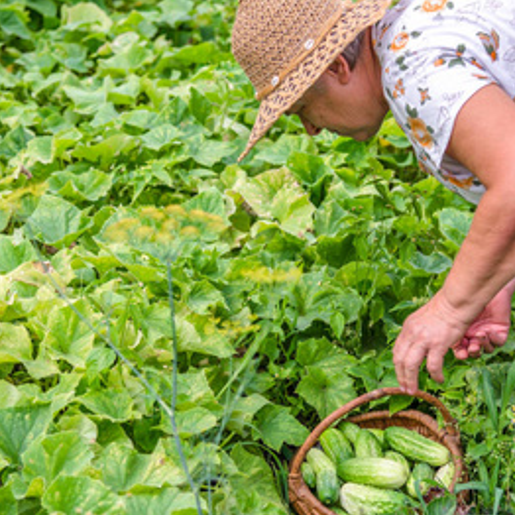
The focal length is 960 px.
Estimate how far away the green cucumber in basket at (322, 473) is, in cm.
243.2
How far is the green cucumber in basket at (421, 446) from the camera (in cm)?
249.4
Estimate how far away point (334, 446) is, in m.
2.531
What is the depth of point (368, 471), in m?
2.434
